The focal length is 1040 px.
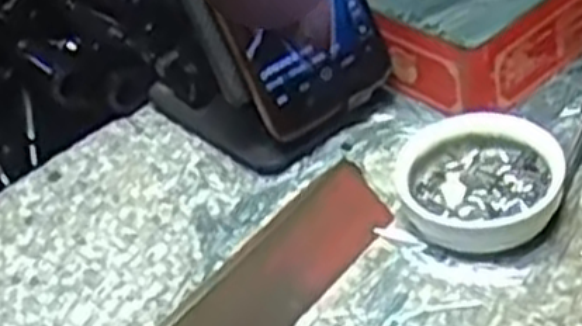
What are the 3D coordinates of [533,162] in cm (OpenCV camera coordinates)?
(10.9, 0.0, 46.7)

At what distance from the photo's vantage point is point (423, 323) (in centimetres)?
42.9

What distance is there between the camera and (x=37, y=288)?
487 millimetres

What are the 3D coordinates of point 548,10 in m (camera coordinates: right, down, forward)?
(0.130, -0.077, 0.520)

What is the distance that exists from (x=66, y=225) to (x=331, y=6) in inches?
6.67

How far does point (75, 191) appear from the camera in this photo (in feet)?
1.77

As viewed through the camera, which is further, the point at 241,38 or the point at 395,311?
the point at 241,38

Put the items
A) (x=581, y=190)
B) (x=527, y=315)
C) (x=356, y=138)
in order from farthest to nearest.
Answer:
(x=356, y=138)
(x=581, y=190)
(x=527, y=315)

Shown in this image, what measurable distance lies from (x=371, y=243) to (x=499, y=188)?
63mm

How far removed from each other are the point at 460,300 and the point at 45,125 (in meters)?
0.27

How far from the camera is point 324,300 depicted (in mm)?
448

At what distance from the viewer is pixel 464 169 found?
0.48m

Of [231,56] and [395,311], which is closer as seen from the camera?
[395,311]

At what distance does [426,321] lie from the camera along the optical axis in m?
0.43

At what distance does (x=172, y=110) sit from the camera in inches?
22.44

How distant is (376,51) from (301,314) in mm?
152

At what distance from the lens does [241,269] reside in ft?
1.49

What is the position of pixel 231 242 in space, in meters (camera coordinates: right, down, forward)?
(-0.028, 0.037, 0.488)

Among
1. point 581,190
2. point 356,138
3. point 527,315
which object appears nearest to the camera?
point 527,315

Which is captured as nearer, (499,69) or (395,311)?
(395,311)

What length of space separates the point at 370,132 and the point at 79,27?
0.591ft

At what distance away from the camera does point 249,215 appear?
497 millimetres

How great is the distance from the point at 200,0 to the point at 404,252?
5.92 inches
